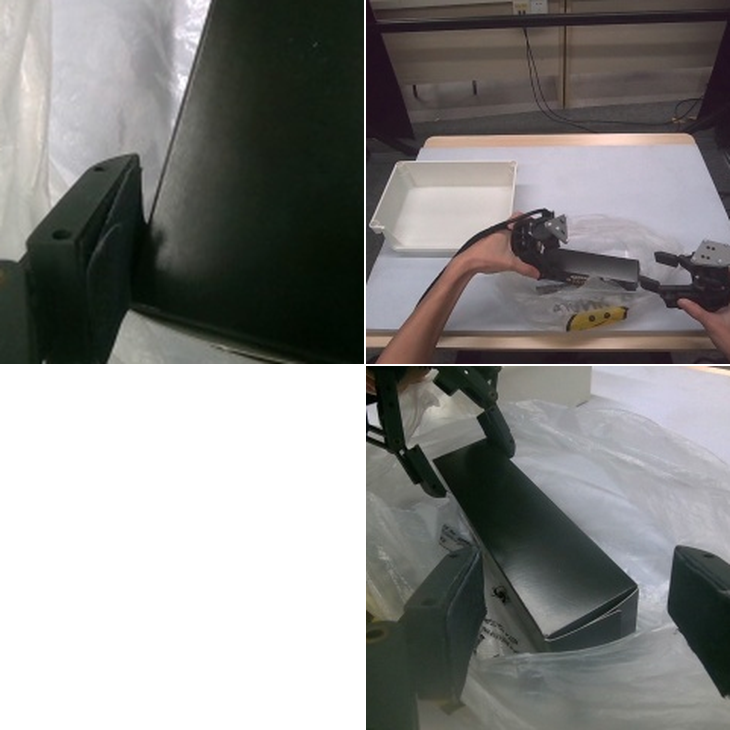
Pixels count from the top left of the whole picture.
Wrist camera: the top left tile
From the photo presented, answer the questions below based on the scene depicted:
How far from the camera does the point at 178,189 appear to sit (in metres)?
0.087

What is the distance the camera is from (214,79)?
8.9 cm

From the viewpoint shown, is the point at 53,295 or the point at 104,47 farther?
the point at 104,47

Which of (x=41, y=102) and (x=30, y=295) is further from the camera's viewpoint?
(x=41, y=102)

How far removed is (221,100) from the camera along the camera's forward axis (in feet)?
0.290

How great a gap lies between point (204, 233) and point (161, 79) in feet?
0.245

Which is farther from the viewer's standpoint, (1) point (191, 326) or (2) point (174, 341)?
(2) point (174, 341)

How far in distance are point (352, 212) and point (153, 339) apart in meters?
0.081

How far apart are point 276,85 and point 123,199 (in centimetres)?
3.6

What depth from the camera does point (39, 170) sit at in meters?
0.149

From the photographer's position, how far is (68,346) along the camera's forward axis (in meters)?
0.072

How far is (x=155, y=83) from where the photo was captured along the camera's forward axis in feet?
0.473

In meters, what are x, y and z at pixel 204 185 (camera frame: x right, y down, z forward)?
(0.004, 0.001, 0.086)

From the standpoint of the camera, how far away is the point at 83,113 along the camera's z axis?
14.5 centimetres

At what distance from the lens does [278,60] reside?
0.285 ft

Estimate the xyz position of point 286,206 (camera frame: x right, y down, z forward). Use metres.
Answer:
(0.019, 0.004, 0.081)

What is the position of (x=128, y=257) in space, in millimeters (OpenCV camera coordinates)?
(-9, 13, 84)

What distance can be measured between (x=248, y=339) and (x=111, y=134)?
8.4 centimetres

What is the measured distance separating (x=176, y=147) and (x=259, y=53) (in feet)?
0.080

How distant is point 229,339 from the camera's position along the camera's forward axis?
7.9 cm

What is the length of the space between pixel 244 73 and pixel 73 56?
7.8 centimetres
